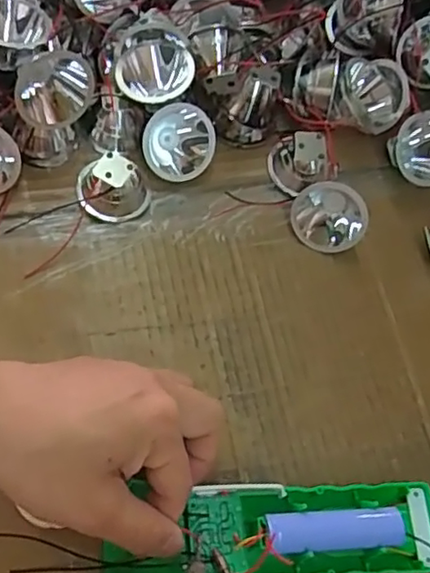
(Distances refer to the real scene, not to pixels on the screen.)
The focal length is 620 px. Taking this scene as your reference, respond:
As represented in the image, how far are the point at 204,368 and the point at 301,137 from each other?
146 millimetres

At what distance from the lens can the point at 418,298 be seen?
36.6 cm

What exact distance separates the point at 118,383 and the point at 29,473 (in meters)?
0.05

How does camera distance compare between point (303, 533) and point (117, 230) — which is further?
point (117, 230)

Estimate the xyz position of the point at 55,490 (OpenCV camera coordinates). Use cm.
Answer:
(-6.1, 7.7, 22.8)

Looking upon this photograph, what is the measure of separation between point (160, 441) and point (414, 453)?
0.499 ft

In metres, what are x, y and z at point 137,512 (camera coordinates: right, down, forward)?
(-0.032, 0.093, 0.249)

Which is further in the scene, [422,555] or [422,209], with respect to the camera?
[422,209]

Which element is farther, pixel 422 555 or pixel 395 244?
pixel 395 244

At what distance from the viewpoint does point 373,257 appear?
0.37m

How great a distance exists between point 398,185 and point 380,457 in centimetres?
16.8

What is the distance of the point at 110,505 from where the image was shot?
23.5 centimetres

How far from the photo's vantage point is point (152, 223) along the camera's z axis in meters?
0.36

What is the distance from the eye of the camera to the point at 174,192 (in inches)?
14.73

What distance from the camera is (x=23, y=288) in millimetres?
343

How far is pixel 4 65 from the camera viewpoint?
1.093 ft

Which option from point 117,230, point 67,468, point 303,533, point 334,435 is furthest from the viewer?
point 117,230

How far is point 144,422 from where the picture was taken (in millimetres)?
243

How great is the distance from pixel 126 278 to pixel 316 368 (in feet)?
0.39

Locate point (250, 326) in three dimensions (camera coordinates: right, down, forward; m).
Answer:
(0.019, 0.023, 0.350)

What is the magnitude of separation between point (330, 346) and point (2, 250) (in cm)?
19.3

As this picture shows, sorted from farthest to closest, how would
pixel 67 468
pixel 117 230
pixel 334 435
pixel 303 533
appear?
pixel 117 230, pixel 334 435, pixel 303 533, pixel 67 468

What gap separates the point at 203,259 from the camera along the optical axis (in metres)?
0.36
